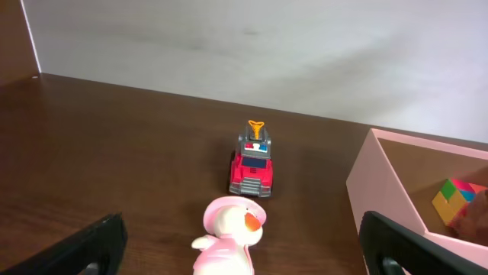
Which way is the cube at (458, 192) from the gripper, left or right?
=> Right
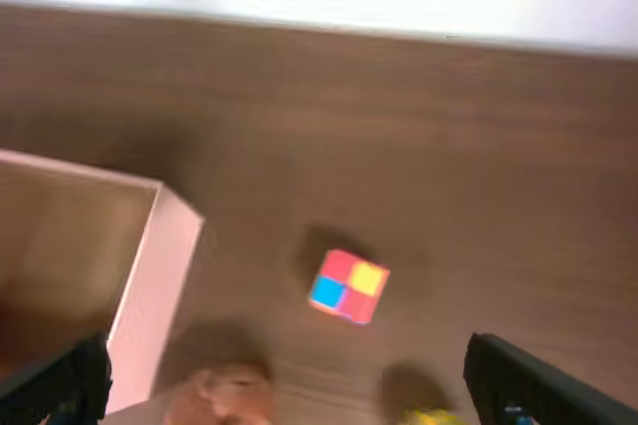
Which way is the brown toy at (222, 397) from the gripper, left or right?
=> Left
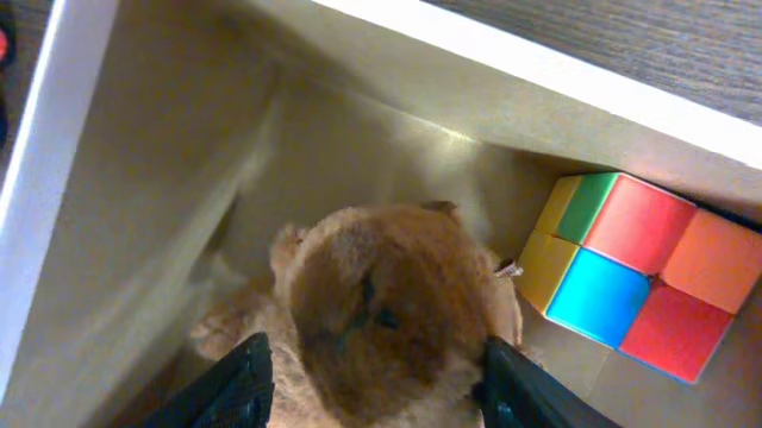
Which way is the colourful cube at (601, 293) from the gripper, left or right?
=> Right
